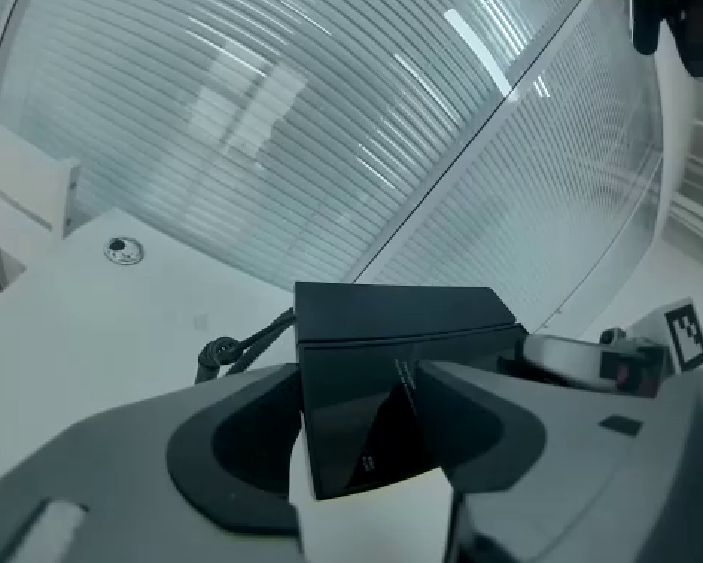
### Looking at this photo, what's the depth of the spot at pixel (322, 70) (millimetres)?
It's 278 mm away.

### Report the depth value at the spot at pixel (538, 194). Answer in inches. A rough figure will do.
That's 20 in.

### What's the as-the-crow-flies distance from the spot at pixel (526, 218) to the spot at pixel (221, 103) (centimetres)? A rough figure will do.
Straight line: 80 cm.

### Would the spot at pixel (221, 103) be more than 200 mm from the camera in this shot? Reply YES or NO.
YES.

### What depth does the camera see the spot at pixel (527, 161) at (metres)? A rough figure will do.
It's 0.44 m away.

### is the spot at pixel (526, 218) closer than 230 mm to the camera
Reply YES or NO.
NO.

